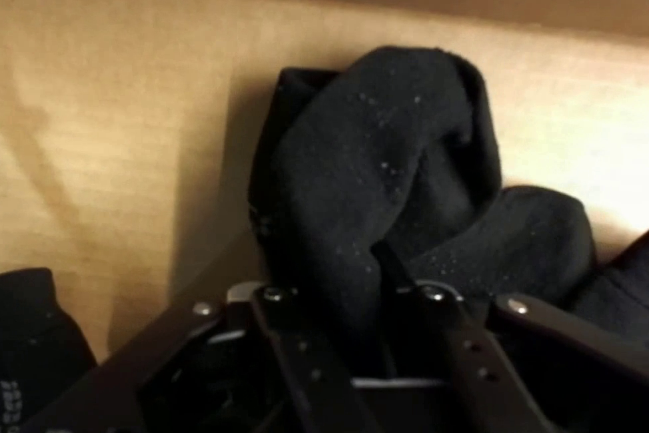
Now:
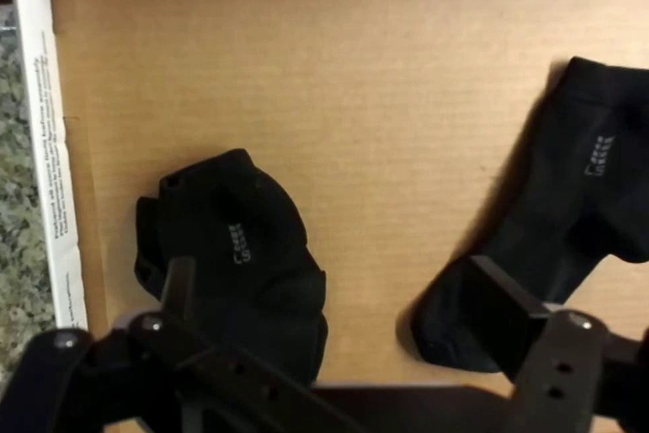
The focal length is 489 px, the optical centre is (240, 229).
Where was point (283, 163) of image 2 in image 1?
[128, 292]
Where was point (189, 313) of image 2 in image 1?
on the gripper
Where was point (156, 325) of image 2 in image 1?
on the gripper
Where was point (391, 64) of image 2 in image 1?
hidden
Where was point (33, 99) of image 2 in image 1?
out of view
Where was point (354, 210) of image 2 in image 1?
hidden
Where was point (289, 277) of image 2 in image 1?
out of view
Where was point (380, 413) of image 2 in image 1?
on the gripper
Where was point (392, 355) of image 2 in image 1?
out of view
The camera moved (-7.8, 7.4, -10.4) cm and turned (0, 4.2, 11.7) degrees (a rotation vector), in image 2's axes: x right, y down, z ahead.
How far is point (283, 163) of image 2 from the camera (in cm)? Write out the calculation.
Match in image 1: (128, 292)
Lens distortion: small
Without the rotation = (128, 292) rotated by (0, -4.2, -11.7) degrees = (105, 319)
Shift in x = 105 - 283 = -178 px
Pixels from centre = 105 - 240 = -135 px
Depth = (focal length * move right - pixels from centre * move ahead) / shift = (489 * (-7.8) - (-135) * (-10.4)) / (-178) = (-3814.2 - 1404) / (-178) = -5218.2 / (-178) = 29.3 cm
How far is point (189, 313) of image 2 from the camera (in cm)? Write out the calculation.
Match in image 1: it moves with the camera, so can't triangulate
Depth ~ 13.0 cm
